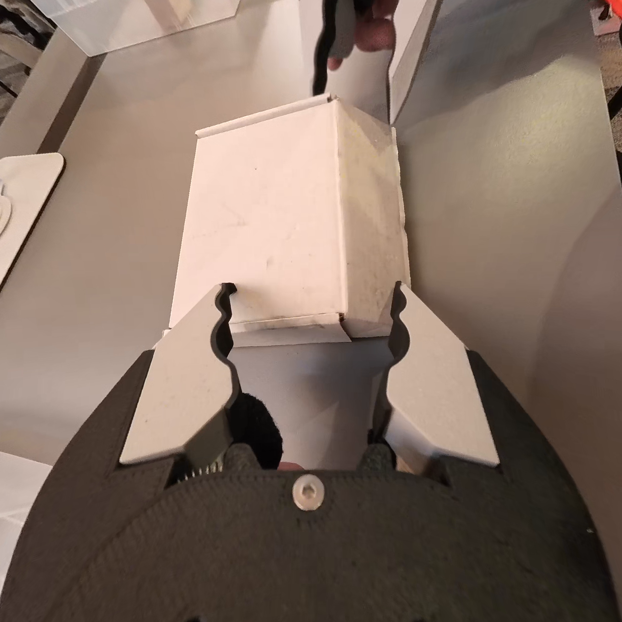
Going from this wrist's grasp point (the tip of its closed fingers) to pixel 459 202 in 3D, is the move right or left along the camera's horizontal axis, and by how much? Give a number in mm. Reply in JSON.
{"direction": "right", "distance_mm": 104}

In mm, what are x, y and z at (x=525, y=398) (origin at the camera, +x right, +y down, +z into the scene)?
(116, 47, 141)

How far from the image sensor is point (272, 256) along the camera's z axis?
14.8 centimetres

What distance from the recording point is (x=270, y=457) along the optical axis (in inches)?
6.55

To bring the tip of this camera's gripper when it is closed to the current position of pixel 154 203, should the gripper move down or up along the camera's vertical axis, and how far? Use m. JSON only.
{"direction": "up", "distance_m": 0.095}

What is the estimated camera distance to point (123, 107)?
340 millimetres

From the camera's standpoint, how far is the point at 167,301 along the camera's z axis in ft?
0.74

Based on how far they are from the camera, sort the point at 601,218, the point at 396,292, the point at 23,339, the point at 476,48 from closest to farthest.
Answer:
the point at 396,292
the point at 601,218
the point at 476,48
the point at 23,339

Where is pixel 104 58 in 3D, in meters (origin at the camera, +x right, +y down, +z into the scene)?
(-0.312, -0.382, 0.395)

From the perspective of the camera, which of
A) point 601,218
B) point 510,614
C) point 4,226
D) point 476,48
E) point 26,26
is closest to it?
point 510,614

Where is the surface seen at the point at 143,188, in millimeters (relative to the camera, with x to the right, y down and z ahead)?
(-180, -131, 280)

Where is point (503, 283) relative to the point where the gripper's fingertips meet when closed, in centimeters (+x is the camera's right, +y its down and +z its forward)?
(11.8, -0.1, 0.9)

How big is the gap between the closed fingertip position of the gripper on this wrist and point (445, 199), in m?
0.12

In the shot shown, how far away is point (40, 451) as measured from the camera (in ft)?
0.71

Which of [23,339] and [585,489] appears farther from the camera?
[23,339]

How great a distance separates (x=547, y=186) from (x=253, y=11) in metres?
0.40

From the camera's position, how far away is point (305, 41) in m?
0.18

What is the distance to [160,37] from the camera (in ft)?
1.21

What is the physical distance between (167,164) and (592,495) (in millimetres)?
410

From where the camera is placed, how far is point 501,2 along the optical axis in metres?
0.22

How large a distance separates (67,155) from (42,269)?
171mm

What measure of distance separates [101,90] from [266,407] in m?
0.50

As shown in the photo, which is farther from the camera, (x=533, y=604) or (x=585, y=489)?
(x=585, y=489)

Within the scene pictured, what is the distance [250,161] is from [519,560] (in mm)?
207

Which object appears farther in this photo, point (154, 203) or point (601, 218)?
point (154, 203)

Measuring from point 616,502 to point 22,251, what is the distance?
537mm

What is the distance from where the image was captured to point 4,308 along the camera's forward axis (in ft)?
0.93
